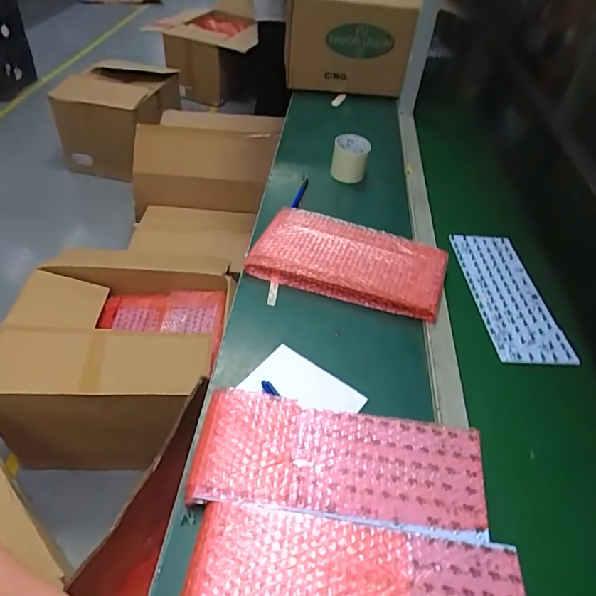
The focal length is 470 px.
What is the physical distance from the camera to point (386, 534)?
480mm

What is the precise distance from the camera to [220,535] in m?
0.474

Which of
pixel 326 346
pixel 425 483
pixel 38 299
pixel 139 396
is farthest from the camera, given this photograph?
pixel 38 299

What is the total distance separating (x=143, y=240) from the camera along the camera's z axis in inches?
62.40

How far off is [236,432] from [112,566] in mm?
615

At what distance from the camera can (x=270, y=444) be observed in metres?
0.535

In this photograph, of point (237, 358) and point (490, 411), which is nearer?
point (237, 358)

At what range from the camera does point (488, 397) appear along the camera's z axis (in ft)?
2.934

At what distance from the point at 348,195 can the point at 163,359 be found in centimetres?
56.8

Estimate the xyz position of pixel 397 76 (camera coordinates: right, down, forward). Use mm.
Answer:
(277, -615, 1314)

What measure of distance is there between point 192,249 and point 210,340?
1.608ft

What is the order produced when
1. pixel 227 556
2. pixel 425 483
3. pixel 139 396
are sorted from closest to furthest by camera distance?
pixel 227 556, pixel 425 483, pixel 139 396

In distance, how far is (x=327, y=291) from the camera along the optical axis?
2.517ft

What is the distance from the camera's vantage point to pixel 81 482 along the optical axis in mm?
1273

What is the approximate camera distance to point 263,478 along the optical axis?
1.679ft

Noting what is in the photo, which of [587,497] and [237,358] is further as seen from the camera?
[587,497]

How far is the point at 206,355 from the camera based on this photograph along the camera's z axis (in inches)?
43.31

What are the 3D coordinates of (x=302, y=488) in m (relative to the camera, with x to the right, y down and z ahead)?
(0.005, 0.204, 0.509)

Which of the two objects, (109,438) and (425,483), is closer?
(425,483)

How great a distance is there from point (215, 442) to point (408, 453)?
22.0 centimetres

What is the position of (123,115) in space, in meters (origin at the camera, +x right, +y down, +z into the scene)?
(-0.754, -0.788, 2.045)

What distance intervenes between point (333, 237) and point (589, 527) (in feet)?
2.157

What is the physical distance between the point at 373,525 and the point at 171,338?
2.589 ft
